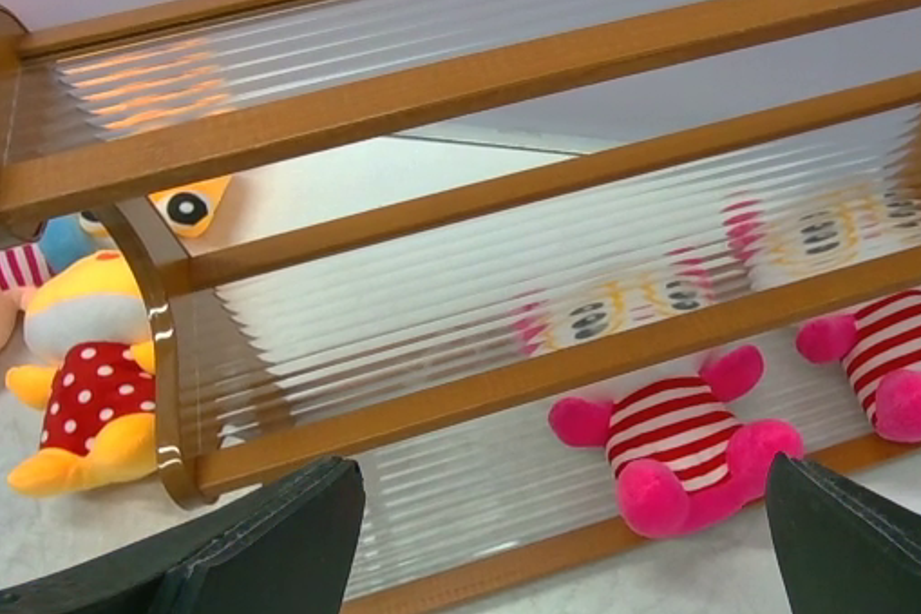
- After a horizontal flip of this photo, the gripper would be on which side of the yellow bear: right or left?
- left
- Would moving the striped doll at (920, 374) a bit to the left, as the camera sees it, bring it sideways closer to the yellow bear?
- yes
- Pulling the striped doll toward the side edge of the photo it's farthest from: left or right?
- left
